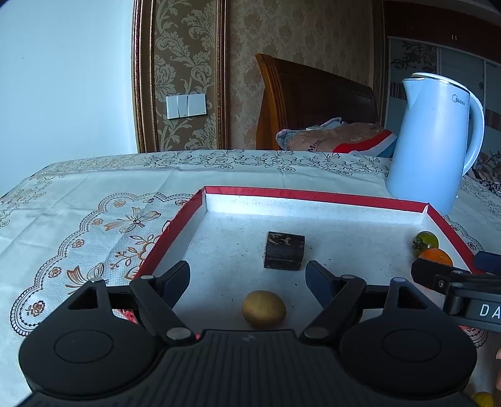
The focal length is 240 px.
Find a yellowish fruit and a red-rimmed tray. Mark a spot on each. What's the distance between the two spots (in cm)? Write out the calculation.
Yellowish fruit: pixel (263, 309), depth: about 14.6 cm
Red-rimmed tray: pixel (313, 196), depth: about 28.0 cm
Difference across the image: about 10.7 cm
Depth difference = 28.0 - 14.6 = 13.4 cm
Total distance = sqrt(difference across the image^2 + depth difference^2) = sqrt(10.7^2 + 13.4^2) = 17.1 cm
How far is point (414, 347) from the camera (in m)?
0.044
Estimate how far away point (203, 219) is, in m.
0.280
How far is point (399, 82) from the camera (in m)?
2.563
